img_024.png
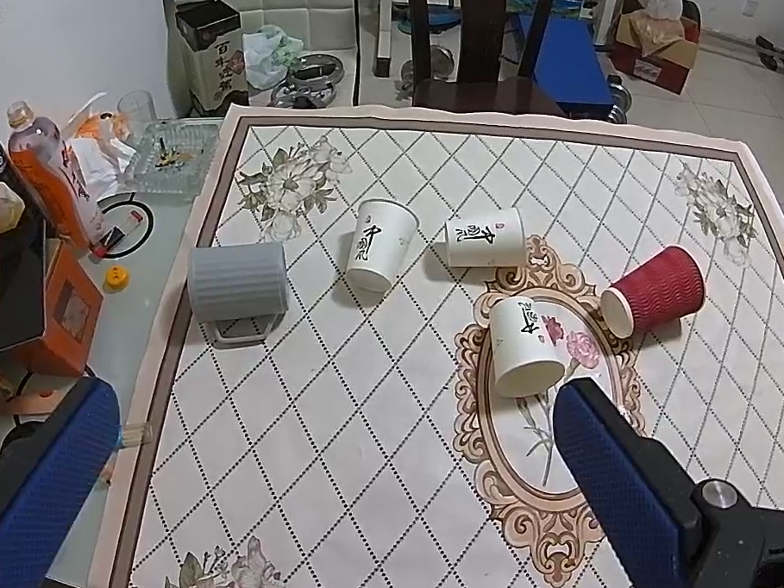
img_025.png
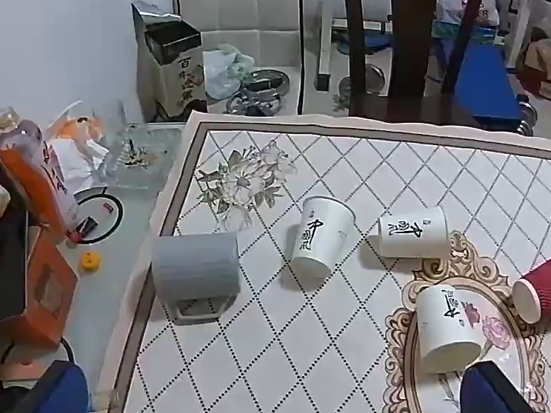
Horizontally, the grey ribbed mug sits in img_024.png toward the left.
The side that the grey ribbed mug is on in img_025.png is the left.
